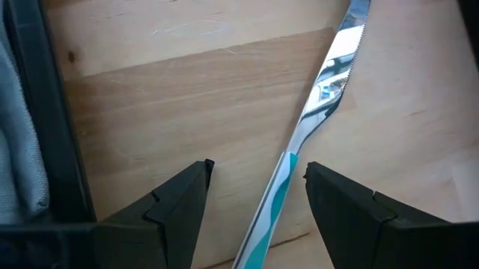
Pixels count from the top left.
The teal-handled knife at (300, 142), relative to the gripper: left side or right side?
Right.
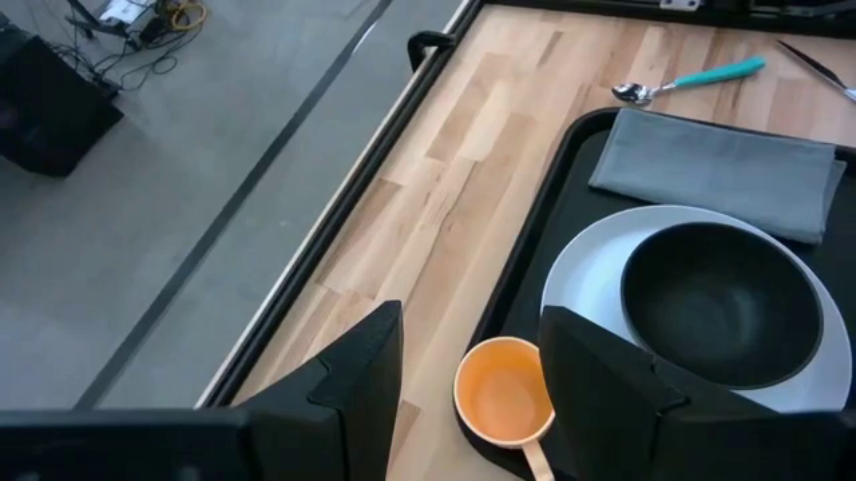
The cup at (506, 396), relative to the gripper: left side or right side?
Right.
